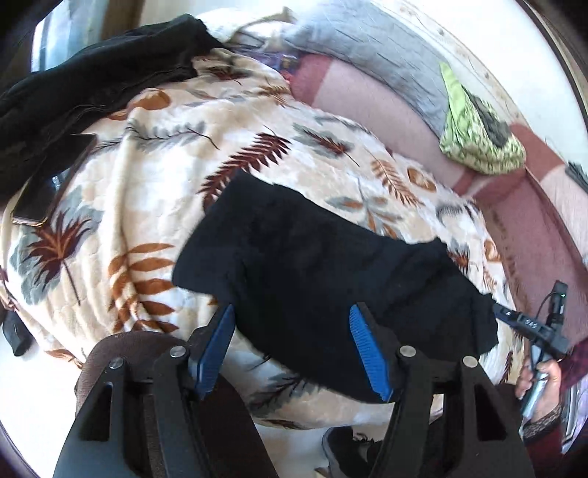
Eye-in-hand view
Q1. Give me the range from the camera to point <129, 111>.
A1. 25 cm

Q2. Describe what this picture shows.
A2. A wide-angle view of a bed with a patterned cover and a dark piece of clothing spread on it, with gripper fingers in the foreground and a hand holding another gripper device at the right.

Q3. Work out how far the leaf-print blanket located at <158, 177> is from the camera's viewpoint.
A3. 21 cm

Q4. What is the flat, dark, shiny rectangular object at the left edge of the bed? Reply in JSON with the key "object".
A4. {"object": "smartphone"}

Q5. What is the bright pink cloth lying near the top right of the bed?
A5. It's bright green, not pink.

Q6. Tell me the distance from the camera to point <475, 173>.
A6. 67 cm

